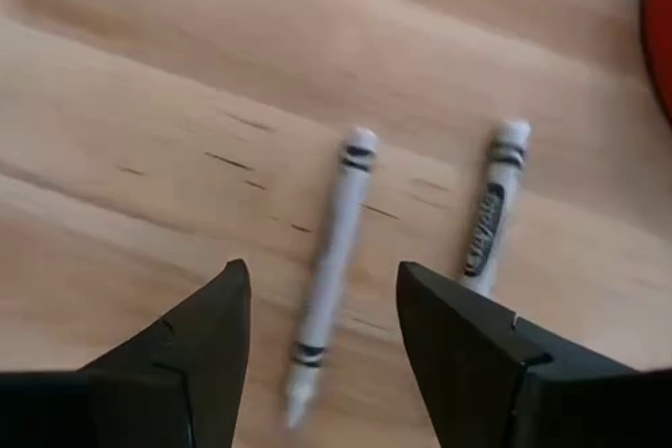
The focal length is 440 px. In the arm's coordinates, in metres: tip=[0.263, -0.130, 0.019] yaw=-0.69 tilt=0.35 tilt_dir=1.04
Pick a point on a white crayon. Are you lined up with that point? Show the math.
White crayon: pixel (359, 150)
Where the gripper would land: (328, 262)
Offset right in the picture ≈ 0.010 m
Offset up in the picture ≈ 0.035 m
Picture right, in the arm's axes = (cos(yaw), sin(yaw)) = (cos(-0.69), sin(-0.69)) = (0.771, -0.637)
Picture up, in the arm's axes = (-sin(yaw), cos(yaw)) = (0.637, 0.771)
Move = offset right × picture right + offset up × picture up = 0.010 × (0.771, -0.637) + 0.035 × (0.637, 0.771) = (0.030, 0.021) m
Goal = tip + move = (0.263, -0.130) + (0.030, 0.021) = (0.293, -0.109) m
Length of the move = √(0.030² + 0.021²) = 0.037 m
Lined up (within 0.02 m)? 0.037 ≥ 0.02, so no
